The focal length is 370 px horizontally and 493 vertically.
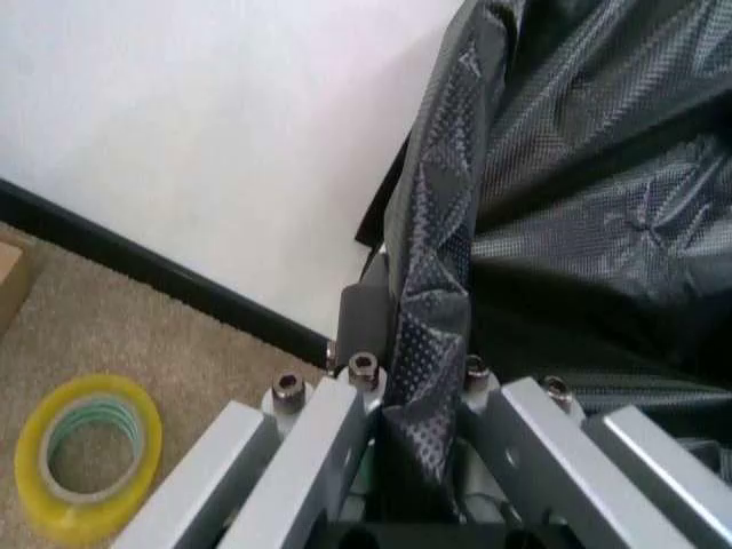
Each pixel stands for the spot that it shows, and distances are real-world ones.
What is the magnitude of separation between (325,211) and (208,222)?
0.497 ft

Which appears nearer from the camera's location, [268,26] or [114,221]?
[268,26]

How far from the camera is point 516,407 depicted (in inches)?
3.04

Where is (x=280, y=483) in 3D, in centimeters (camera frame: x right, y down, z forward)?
(-1.4, 2.7, 6.4)

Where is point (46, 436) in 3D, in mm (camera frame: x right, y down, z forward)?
(-308, 117, 357)

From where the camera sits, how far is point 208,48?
0.362 meters

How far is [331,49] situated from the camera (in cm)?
36.2

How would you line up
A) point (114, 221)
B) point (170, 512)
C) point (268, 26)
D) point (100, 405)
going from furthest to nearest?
1. point (114, 221)
2. point (100, 405)
3. point (268, 26)
4. point (170, 512)

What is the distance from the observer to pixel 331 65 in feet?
1.215

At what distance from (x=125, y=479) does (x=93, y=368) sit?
0.417ft

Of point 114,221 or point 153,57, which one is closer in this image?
point 153,57

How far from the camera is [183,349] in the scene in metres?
0.510

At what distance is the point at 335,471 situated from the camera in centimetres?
7.4

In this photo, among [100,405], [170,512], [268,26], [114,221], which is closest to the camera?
[170,512]

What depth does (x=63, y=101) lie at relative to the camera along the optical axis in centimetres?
38.9

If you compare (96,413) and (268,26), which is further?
(96,413)

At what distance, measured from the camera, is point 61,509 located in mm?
339

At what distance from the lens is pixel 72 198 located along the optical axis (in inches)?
17.90

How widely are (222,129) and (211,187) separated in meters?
0.063

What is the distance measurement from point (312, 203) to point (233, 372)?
8.89 inches

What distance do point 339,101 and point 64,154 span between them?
32.2cm

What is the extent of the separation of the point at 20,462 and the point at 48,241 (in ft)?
0.775

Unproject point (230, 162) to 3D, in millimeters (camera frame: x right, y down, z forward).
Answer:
(-154, -99, 428)
